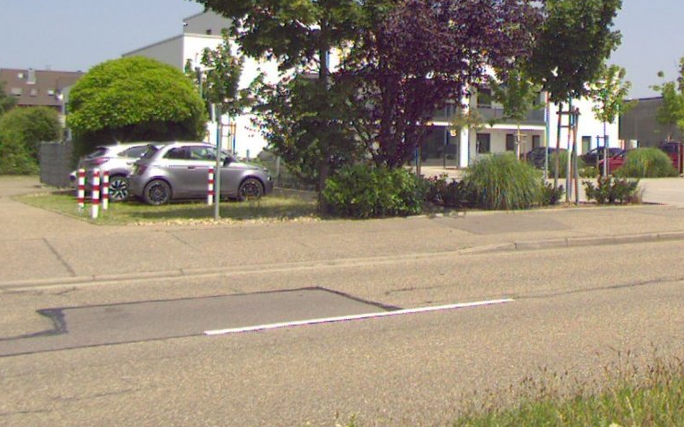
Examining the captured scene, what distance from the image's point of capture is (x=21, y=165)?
5394cm

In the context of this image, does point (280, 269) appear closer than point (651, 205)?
Yes

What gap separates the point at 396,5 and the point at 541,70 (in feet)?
14.8

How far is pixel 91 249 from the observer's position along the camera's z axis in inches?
462

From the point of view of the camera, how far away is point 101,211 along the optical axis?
17.2 meters

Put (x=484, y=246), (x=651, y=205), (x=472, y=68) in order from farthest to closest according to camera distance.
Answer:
(x=651, y=205), (x=472, y=68), (x=484, y=246)

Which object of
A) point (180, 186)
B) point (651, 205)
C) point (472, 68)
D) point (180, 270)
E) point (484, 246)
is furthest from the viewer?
point (180, 186)

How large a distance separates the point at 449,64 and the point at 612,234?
395cm

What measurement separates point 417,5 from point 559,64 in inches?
217

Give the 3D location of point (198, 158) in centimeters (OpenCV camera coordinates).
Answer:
(-347, -134, 2201)

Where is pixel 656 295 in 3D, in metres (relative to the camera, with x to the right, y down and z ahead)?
(3.18, 0.80, 8.63)

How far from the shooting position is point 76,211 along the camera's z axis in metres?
17.5

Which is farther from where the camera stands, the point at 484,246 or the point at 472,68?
the point at 472,68

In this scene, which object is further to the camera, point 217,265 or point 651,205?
point 651,205

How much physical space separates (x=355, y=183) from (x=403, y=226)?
1499 millimetres

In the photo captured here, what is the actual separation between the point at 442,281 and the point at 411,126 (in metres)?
7.14

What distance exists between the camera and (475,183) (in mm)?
17159

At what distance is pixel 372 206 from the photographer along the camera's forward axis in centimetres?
1558

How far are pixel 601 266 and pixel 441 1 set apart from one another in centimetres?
598

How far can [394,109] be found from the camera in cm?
1655

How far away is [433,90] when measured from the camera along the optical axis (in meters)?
16.2

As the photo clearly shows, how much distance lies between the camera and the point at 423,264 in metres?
10.9

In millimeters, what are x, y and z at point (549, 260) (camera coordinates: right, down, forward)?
(2732, 599, 11304)
